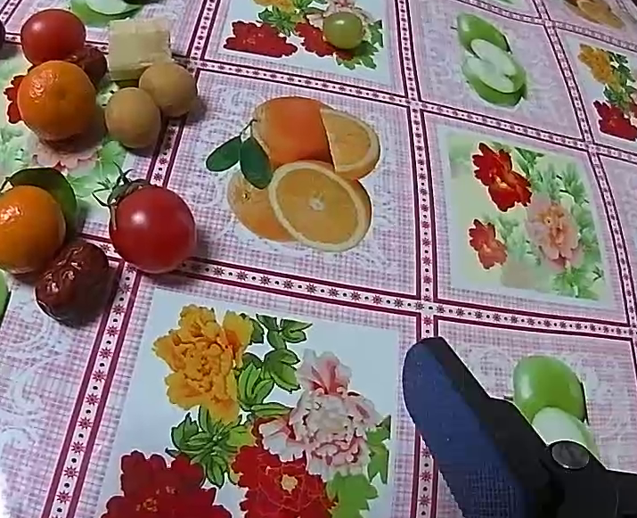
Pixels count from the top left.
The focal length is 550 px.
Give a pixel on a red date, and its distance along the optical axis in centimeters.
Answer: (74, 282), 18.0cm
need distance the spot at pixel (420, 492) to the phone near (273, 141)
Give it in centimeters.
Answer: No phone visible
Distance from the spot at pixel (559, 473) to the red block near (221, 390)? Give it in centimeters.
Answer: No red block visible
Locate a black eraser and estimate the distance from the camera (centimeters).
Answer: Black eraser not found
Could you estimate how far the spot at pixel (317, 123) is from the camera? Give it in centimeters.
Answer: About 26.8cm
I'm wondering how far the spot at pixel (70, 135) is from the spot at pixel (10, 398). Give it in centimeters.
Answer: About 11.9cm
